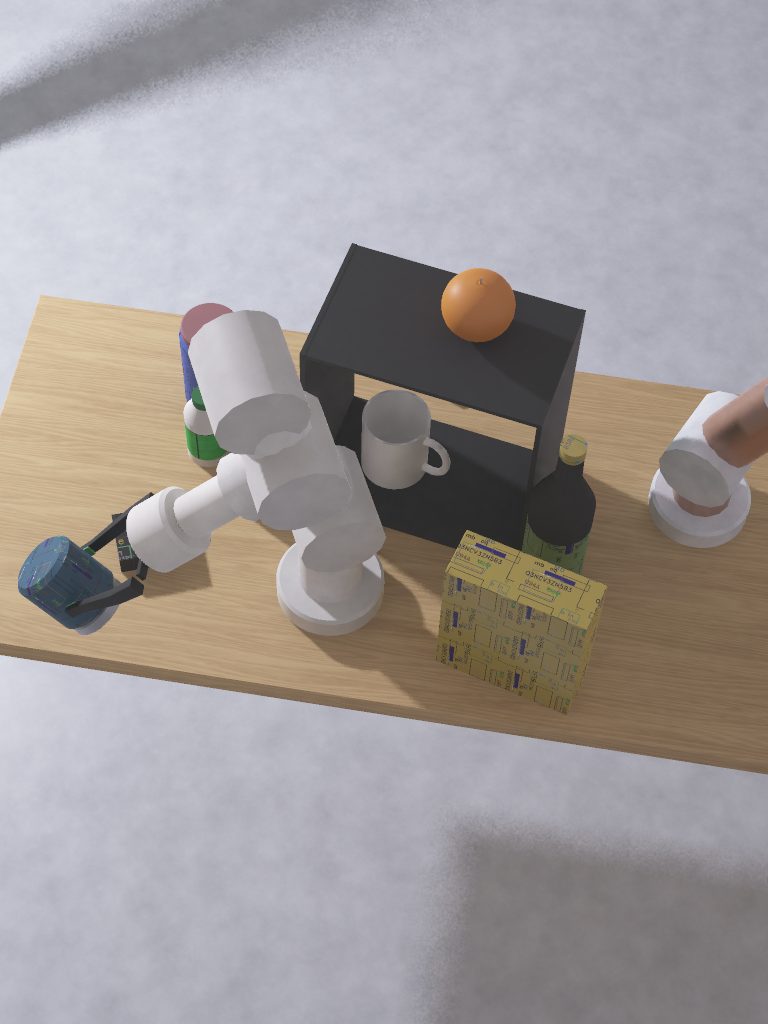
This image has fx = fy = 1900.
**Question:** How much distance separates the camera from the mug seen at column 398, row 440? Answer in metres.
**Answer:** 2.45 meters

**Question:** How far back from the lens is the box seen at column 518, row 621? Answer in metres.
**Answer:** 2.13 meters

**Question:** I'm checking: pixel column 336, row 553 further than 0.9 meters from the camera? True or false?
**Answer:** true

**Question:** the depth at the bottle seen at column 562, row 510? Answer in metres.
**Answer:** 2.16 meters

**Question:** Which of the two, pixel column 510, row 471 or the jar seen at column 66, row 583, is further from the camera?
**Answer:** pixel column 510, row 471

